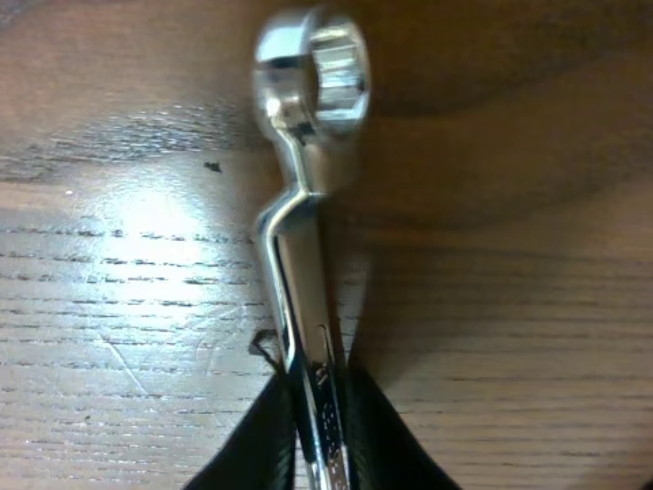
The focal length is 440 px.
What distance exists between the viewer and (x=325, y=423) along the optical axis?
0.088 metres

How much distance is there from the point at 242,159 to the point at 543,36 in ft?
0.163

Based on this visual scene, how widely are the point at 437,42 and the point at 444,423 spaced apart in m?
0.080

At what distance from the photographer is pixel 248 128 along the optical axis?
0.071 meters

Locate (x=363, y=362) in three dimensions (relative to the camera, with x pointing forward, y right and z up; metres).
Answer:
(0.093, 0.008, -0.025)

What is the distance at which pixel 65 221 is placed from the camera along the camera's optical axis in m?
0.079

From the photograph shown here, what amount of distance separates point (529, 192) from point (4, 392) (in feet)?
0.388

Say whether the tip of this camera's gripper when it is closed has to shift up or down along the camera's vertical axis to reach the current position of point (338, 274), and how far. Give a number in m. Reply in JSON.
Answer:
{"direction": "up", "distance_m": 0.029}

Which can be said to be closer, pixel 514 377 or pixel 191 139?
pixel 191 139

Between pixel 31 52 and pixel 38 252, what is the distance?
3.6 centimetres

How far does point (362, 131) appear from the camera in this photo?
7.1 centimetres

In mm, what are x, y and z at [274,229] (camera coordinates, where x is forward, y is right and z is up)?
(78, -9, 3)

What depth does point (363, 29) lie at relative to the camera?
0.213ft

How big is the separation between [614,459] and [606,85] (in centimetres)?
8.9

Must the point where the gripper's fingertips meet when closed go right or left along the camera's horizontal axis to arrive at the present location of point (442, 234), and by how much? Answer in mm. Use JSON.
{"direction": "right", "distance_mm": 23}

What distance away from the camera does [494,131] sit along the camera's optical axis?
72 millimetres

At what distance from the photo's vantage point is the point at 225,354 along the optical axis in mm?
93

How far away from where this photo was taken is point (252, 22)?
0.065 m

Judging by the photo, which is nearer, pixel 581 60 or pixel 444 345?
pixel 581 60

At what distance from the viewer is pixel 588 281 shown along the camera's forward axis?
8.4 cm

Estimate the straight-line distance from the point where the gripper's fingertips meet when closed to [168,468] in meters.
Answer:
0.046

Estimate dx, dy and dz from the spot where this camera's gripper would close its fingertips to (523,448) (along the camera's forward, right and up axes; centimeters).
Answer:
(1.0, 4.9, -1.4)

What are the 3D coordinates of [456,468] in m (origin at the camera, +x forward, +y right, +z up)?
(0.108, 0.032, -0.055)

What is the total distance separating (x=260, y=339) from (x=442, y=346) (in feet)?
0.123
